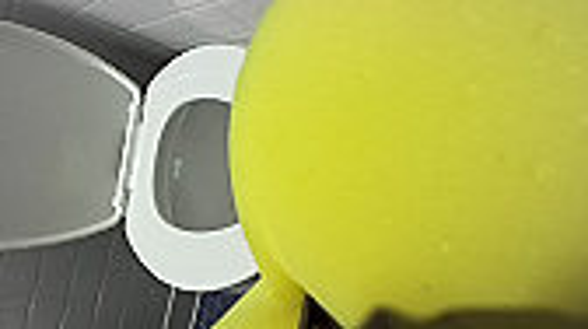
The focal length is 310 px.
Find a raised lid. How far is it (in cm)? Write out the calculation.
Position in the image: (61, 145)
Edge pixels: (64, 43), (64, 239)
Span in pixels = 239 - 43 = 196 px
True span ≈ 35.0 cm
Distance from the camera = focal length * true span / span in pixels = 310 * 35.0 / 196 = 55.4 cm
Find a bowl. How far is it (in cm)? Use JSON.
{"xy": [197, 166], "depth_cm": 57.9}
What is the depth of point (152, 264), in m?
0.50
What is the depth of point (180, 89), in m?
0.54
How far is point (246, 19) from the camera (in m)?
0.48
